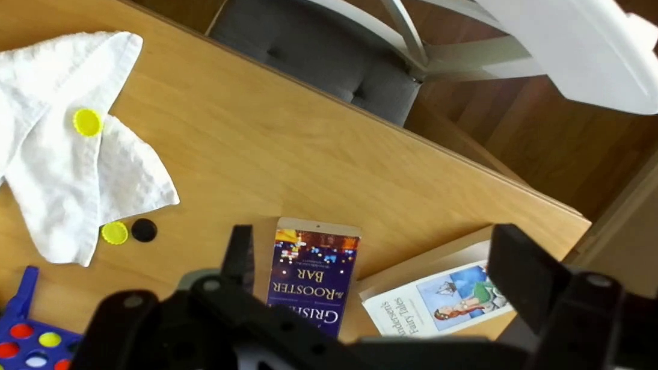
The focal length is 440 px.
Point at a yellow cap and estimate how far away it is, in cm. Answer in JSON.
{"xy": [113, 230], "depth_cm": 56.1}
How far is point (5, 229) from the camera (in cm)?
55.8
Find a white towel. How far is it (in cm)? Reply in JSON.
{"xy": [86, 181], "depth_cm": 51.5}
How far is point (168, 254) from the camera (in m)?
0.576
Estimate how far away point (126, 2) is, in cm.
46.2
